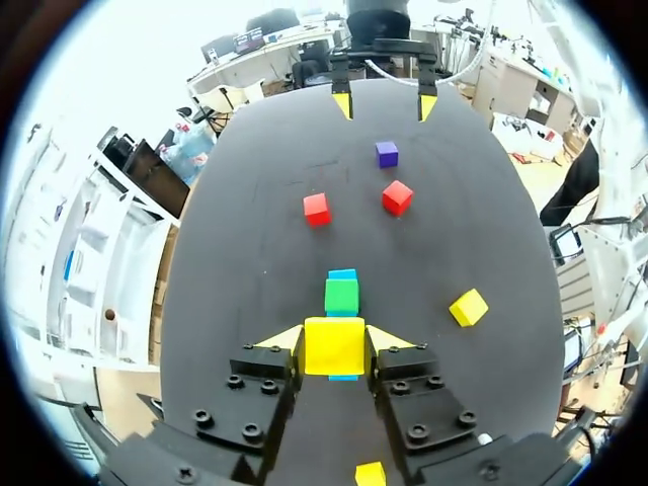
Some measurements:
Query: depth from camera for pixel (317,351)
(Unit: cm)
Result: 9.8 cm
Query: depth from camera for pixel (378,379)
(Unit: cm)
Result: 6.6 cm
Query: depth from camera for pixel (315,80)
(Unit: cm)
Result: 148.8 cm
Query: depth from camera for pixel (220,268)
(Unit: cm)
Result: 29.9 cm
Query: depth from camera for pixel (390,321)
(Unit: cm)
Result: 23.2 cm
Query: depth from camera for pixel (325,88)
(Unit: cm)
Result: 48.2 cm
